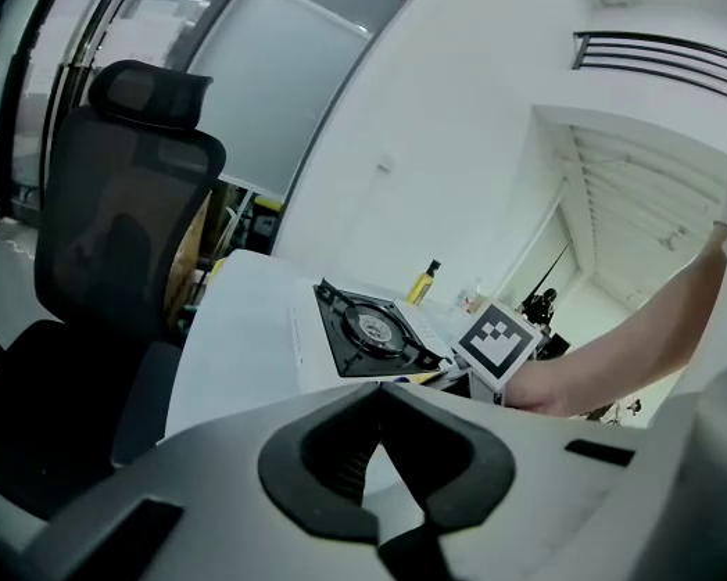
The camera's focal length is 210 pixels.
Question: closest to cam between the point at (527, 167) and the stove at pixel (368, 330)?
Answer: the stove at pixel (368, 330)

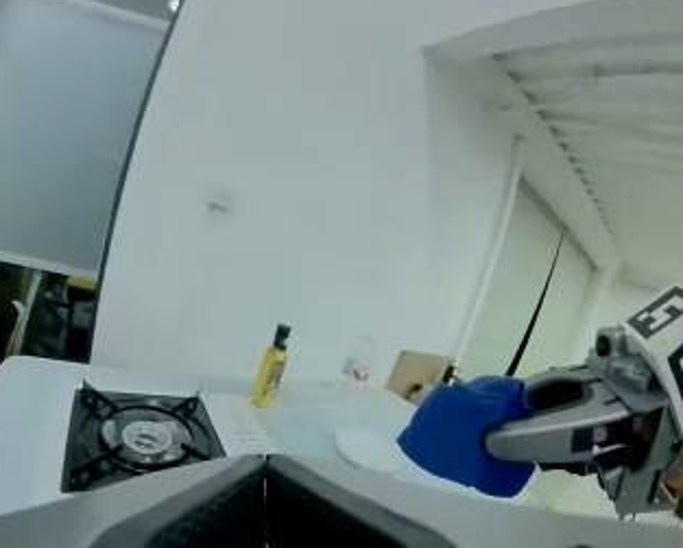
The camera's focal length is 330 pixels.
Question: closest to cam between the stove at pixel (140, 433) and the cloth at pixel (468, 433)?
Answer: the cloth

